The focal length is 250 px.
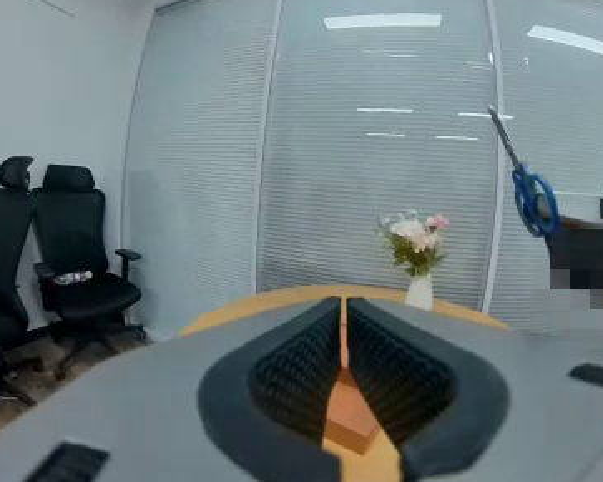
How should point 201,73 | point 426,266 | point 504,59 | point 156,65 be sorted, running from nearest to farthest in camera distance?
point 426,266, point 504,59, point 201,73, point 156,65

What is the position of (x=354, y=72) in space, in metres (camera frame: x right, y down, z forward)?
(0.234, -0.767, 0.956)

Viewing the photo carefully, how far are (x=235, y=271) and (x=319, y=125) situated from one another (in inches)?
34.26

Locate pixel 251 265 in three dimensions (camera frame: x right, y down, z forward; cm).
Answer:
(-25.1, 12.5, 129.6)

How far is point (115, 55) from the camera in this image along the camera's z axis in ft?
4.30

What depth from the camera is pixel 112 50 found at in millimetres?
1272

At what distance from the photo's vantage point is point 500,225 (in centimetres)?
88.4

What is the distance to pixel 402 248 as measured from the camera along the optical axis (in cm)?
60.4

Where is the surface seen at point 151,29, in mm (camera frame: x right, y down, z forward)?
(-1169, -1453, 1297)

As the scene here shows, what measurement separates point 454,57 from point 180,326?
2166 millimetres

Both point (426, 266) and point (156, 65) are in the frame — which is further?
point (156, 65)

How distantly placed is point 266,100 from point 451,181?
95.3 centimetres

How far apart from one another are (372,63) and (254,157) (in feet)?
2.40

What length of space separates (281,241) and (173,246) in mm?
722

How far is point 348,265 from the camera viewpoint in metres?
1.15

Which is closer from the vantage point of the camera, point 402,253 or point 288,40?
point 402,253

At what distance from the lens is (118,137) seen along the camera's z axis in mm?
1501

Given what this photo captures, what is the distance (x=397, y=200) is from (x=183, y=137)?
48.47 inches

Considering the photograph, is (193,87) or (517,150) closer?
(517,150)

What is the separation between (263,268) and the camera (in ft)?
4.30

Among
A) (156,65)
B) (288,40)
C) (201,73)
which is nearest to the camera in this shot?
(288,40)

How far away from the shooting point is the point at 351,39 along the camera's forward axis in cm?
92.1

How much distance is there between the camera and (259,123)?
1.15 meters
